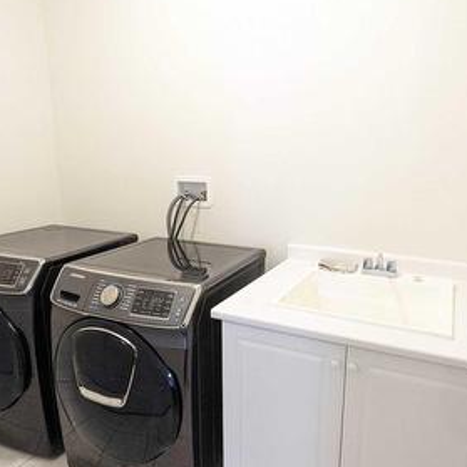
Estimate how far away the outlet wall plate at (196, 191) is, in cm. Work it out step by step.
Edge pixels: (175, 192), (211, 192)
Actual size ≈ 18.0 cm
Size in pixels = 211 - 175 = 36 px
Focal length ≈ 420 px
Depth = focal length · actual size / size in pixels = 420 · 18.0 / 36 = 210.0 cm
